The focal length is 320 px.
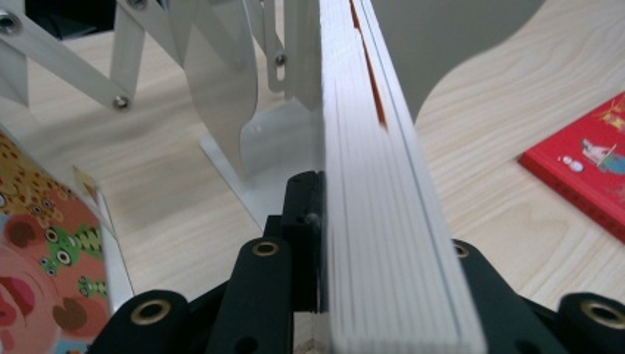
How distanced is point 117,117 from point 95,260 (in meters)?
0.122

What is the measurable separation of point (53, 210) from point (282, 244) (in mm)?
131

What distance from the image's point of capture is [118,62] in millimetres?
162

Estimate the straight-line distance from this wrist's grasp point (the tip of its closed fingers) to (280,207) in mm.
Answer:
86

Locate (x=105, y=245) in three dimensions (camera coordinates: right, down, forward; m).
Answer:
(-0.108, 0.036, 0.167)

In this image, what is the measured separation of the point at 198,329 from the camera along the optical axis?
6.4 cm

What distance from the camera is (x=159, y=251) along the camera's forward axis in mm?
171

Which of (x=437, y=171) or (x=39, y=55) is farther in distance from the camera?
(x=437, y=171)

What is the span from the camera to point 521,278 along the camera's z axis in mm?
175

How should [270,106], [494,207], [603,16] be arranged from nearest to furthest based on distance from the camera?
[494,207]
[270,106]
[603,16]

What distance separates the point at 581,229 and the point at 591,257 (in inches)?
0.76

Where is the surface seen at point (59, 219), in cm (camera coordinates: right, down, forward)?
(-11.6, 2.0, 14.6)

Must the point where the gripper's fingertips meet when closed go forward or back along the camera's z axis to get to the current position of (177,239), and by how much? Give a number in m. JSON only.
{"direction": "forward", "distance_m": 0.063}

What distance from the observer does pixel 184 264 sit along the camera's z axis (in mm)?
167

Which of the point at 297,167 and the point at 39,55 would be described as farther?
the point at 297,167

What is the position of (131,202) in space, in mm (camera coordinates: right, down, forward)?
(-106, 16, 188)

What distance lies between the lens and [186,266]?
16.7cm

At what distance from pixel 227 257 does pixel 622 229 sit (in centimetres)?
23.5

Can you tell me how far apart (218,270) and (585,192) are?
232 millimetres

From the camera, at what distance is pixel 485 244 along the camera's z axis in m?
0.187

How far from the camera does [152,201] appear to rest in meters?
0.190

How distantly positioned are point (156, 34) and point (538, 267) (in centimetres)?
24.3

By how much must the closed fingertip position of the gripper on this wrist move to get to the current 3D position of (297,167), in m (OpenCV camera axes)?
(-0.020, -0.013, 0.101)

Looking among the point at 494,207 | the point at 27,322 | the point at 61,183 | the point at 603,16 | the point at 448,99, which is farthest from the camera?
the point at 603,16

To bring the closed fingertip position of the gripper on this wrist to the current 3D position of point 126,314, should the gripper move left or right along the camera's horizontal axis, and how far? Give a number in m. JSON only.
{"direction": "left", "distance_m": 0.044}

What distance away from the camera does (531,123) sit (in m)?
0.264

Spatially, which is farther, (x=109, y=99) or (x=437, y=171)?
(x=437, y=171)
